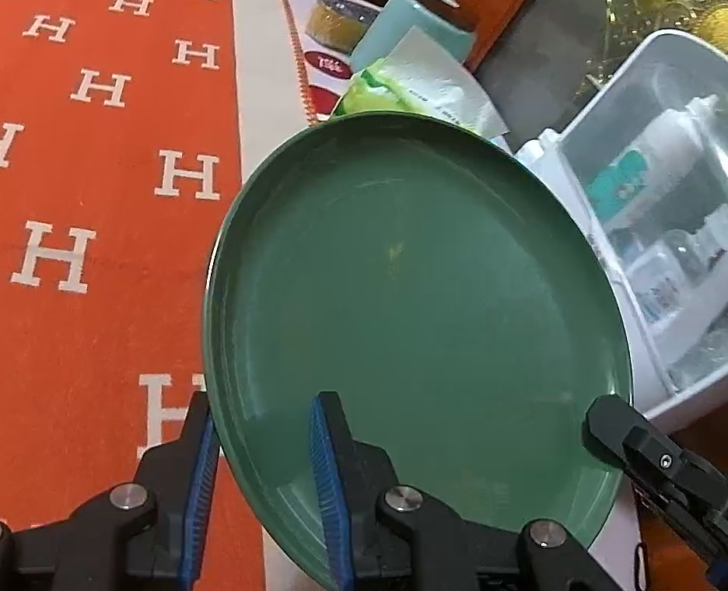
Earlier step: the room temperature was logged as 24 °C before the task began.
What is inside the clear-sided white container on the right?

There are some plastic bottles inside the container.

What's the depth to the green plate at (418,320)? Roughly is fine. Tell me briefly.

The depth is 6 inches.

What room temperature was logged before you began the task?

24 °C

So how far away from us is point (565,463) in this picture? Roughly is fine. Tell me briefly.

7 inches from the camera.

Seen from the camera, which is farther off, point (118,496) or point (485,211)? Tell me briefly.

That would be point (485,211).

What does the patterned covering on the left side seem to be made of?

Woven fabric

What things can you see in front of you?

I can see a green plate, an orange cloth with white H letters, a container of bottles, a green and white packet, and some jars or cups, along with black gripper fingers.

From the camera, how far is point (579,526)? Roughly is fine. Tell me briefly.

About 6 inches from the camera.

